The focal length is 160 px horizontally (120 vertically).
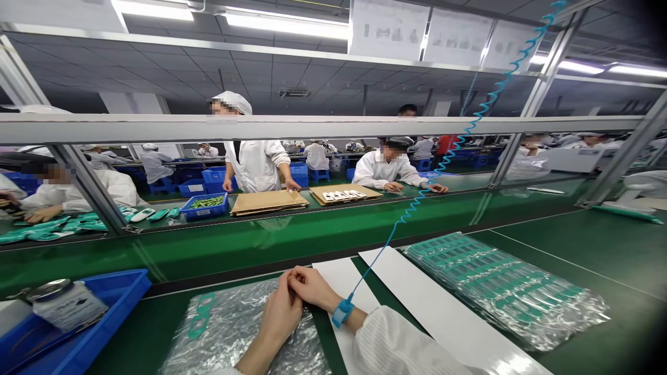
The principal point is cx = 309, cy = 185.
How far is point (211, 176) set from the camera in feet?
10.53

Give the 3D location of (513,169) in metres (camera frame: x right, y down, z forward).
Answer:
(1.766, -0.187, 1.409)

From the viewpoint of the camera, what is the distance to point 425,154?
4546 millimetres

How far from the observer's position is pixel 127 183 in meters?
1.05

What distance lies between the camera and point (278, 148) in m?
1.13

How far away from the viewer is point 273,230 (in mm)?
1492

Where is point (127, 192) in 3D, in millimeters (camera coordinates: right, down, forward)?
(-1137, 62, 1001)

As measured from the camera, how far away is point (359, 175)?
132.7 centimetres

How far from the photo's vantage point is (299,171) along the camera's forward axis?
123.66 inches

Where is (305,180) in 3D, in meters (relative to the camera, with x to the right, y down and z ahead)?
(-0.135, -0.126, 3.515)

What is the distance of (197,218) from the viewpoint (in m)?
0.79

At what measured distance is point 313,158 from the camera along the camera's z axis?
11.742 ft
